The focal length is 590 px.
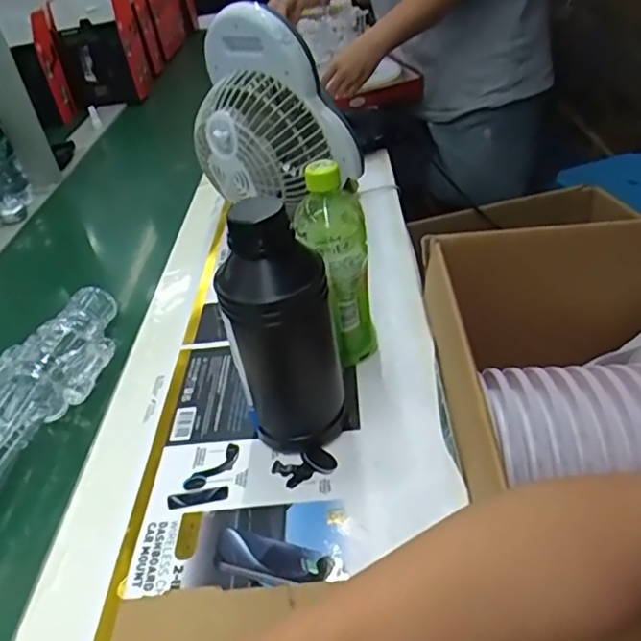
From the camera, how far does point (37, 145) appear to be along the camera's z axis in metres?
1.111

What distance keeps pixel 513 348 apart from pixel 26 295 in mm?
818

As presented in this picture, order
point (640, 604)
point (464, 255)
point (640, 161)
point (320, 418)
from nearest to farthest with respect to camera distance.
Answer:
point (640, 604) → point (320, 418) → point (464, 255) → point (640, 161)

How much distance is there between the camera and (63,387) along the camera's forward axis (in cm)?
58.8

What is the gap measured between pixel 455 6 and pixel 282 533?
97.4 centimetres

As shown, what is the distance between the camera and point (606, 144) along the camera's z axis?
248.8 centimetres

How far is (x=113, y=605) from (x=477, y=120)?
1.124m

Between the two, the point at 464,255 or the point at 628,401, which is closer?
the point at 628,401

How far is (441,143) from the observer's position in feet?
4.281

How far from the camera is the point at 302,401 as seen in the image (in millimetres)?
510

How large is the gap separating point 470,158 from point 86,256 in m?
0.825

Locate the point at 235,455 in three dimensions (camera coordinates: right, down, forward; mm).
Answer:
(-77, 122, 539)

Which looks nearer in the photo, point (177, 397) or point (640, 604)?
point (640, 604)

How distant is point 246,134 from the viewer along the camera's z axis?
740 millimetres

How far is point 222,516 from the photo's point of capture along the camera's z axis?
0.485 meters

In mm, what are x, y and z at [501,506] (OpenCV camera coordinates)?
(98, 101, 322)

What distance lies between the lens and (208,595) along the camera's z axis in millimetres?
431

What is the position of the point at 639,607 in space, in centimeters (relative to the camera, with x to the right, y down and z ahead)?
(16.3, 14.7, 30.3)

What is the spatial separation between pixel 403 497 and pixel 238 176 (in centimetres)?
48.4

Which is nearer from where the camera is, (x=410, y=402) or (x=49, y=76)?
(x=410, y=402)

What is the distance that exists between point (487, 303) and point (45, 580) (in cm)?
55.5

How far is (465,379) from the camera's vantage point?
0.507 meters

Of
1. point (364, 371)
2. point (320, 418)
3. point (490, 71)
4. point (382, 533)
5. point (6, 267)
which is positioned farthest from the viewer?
point (490, 71)
